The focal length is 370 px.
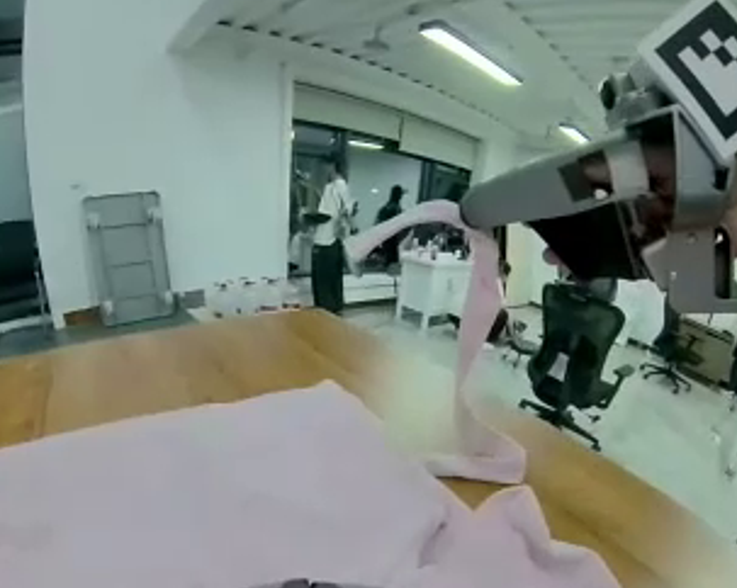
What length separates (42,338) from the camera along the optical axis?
7.663 ft

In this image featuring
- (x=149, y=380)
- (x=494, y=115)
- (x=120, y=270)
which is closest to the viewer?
(x=149, y=380)

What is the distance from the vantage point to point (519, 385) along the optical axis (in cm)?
317.2

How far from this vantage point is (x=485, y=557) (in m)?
0.201

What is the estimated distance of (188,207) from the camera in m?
3.196

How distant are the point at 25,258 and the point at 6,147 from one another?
3.354 feet

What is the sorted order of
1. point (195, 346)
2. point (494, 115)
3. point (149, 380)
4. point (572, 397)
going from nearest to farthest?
point (149, 380), point (195, 346), point (572, 397), point (494, 115)

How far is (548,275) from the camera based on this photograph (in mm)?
6199

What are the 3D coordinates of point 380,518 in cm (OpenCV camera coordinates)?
(1.2, 14.1, 20.5)

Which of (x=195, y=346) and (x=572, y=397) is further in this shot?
(x=572, y=397)

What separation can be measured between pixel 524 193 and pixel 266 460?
0.239 m

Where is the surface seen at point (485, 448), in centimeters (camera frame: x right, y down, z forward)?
(11.6, 14.1, 32.8)

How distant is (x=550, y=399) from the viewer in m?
2.179

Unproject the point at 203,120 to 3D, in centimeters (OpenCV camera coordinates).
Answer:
(-140.2, -164.4, 314.5)

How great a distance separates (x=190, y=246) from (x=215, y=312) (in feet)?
2.207

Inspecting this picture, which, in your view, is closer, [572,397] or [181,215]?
[572,397]

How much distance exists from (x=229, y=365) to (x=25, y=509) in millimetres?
332

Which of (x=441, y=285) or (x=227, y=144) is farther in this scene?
(x=441, y=285)

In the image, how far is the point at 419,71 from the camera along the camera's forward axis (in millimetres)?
4263

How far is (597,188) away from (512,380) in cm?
337.0

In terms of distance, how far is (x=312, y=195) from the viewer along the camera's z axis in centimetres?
421.5

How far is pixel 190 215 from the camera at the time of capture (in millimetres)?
3220

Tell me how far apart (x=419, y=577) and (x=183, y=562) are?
0.144 m
